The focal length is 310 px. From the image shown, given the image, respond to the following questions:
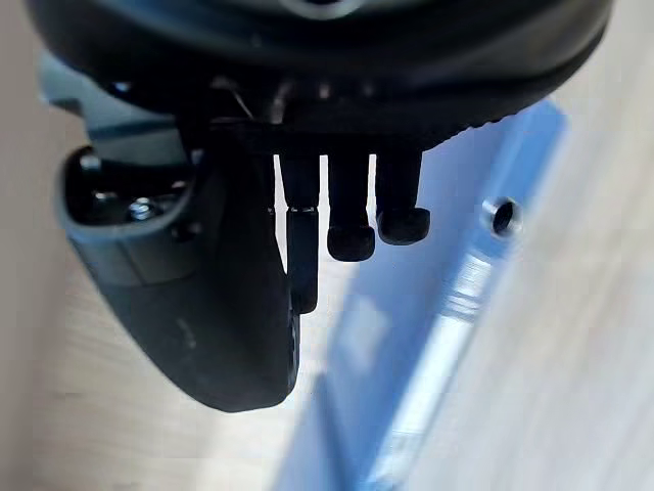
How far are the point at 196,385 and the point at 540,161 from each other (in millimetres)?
216

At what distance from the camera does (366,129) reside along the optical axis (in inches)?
2.48

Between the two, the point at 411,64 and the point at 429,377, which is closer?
the point at 411,64

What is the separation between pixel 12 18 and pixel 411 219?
352mm

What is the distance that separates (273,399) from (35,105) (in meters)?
0.372

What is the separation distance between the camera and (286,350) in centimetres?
8.0

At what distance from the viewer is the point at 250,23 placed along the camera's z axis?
39 millimetres

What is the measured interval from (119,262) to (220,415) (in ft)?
1.706

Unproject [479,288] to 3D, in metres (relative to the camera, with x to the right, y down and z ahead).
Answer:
(0.095, 0.026, 0.199)

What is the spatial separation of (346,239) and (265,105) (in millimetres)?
89

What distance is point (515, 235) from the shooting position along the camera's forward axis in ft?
0.638

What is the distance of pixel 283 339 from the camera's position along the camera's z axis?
0.077m

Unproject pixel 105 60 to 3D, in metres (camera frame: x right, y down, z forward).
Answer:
(-0.032, -0.027, 0.044)

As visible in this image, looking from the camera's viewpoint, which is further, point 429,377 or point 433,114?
point 429,377

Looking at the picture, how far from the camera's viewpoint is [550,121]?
0.618 feet

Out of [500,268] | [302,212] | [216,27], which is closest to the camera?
[216,27]

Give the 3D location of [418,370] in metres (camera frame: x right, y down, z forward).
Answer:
(0.057, 0.080, 0.204)

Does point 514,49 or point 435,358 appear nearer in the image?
point 514,49

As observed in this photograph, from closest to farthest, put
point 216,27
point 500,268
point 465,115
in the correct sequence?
1. point 216,27
2. point 465,115
3. point 500,268

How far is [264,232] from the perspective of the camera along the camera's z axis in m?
0.065

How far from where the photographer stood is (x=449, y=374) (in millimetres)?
208

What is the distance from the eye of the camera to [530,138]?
0.614ft

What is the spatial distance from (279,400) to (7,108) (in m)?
0.361
